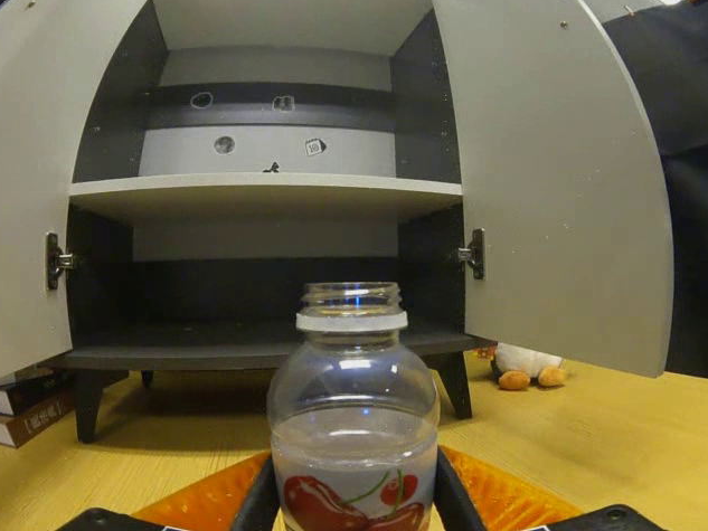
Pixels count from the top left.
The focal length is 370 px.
Of the surface at (593, 475) and the surface at (281, 72), which sits deeper in the scene?
a. the surface at (281, 72)
b. the surface at (593, 475)

a.

Estimate the distance from the camera to the surface at (587, 113).
a. 34.9 cm
b. 21.3 cm

b.

Tell me which of the surface at (371, 527) and the surface at (233, 339) sits nearer to the lens.
a. the surface at (371, 527)
b. the surface at (233, 339)

a.

